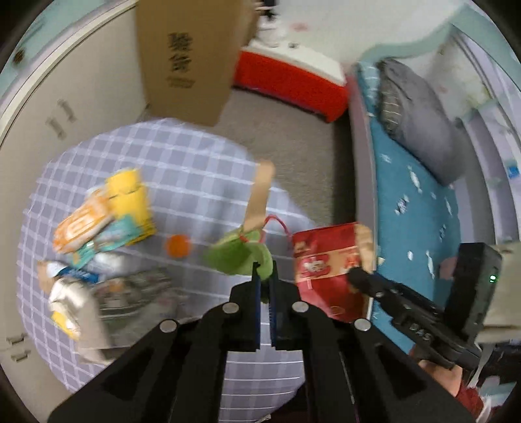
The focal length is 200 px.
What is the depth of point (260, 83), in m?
1.09
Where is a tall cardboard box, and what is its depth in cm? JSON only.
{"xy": [186, 59], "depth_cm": 62.2}
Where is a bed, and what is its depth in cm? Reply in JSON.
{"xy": [423, 211], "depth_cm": 87.2}
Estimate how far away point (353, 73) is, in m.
1.08
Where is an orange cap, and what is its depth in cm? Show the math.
Location: (178, 246)
Endpoints: (178, 234), (178, 258)
Size in pixels = 258 − 234 = 24 px
Actual size ≈ 3.1 cm
Distance from the camera = focal length × actual size / size in pixels = 200 × 3.1 / 24 = 25.8 cm
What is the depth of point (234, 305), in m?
0.08
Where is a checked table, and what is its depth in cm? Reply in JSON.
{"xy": [195, 163], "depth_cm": 28.2}
